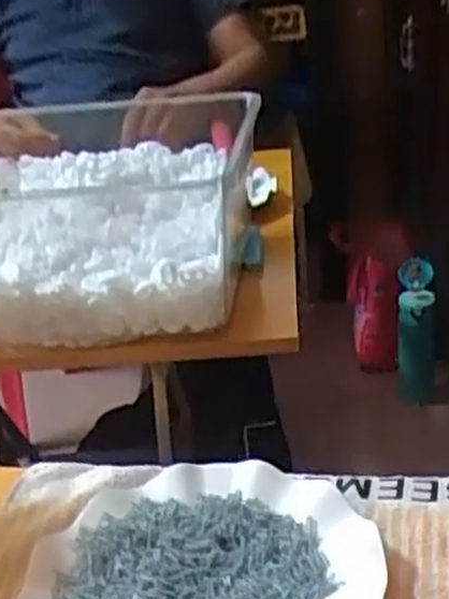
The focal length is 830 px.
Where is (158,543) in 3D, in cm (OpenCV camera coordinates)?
(-3.6, 13.3, 43.9)

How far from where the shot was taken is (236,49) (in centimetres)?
149.0

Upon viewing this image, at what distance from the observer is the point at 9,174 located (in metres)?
0.91

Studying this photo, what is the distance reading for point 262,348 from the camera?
0.71 metres

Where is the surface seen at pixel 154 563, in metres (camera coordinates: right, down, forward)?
(-0.038, 0.140, 0.427)

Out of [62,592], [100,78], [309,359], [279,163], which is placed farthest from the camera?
[309,359]

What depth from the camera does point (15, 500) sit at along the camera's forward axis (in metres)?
0.51

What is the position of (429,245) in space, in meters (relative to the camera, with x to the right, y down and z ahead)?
(0.380, -0.096, 1.546)

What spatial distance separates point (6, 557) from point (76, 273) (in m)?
0.27

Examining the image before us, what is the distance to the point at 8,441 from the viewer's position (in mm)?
1154

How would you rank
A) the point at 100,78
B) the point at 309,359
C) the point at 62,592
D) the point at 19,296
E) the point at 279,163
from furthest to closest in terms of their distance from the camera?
the point at 309,359 → the point at 100,78 → the point at 279,163 → the point at 19,296 → the point at 62,592

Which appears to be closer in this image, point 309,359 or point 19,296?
point 19,296

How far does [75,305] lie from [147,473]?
0.21m

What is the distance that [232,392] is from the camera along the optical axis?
109.2 centimetres

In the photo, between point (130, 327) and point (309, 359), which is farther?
point (309, 359)

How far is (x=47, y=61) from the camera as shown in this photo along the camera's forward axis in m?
1.48

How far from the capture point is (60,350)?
28.21 inches

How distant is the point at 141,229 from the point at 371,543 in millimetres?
426

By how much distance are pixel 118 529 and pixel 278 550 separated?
0.09m

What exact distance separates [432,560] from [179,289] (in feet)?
1.04

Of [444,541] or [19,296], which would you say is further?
[19,296]

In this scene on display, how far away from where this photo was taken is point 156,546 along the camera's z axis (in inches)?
17.20

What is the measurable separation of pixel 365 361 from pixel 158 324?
3.866 feet
